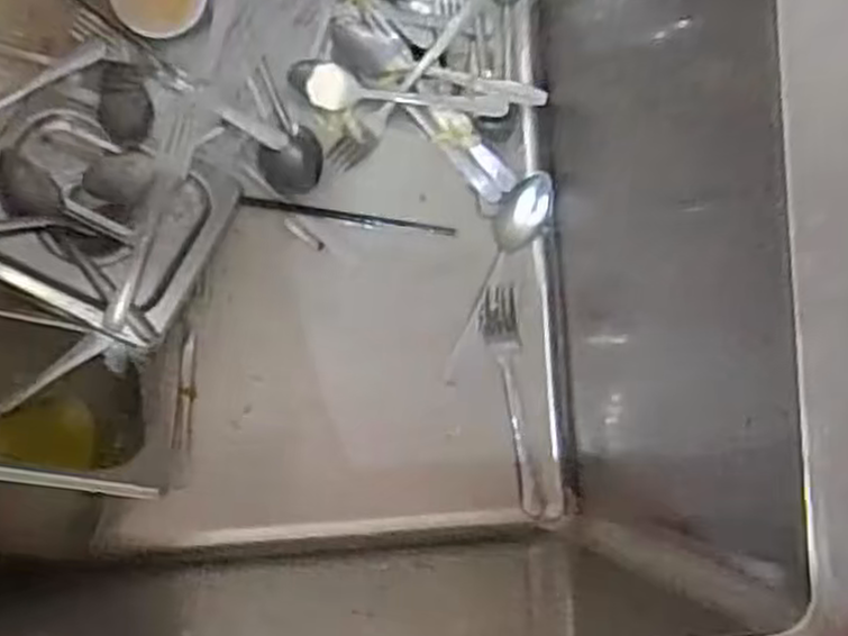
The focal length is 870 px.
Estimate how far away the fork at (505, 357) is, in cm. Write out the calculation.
Opposite edges: (493, 284), (525, 514)
Real size ≈ 17.9 cm
Size in the image = √((525 − 493)² + (514 − 284)²) = 232 px
Distance from the camera = focal length × real size / size in the image = 870 × 17.9 / 232 = 67.1 cm
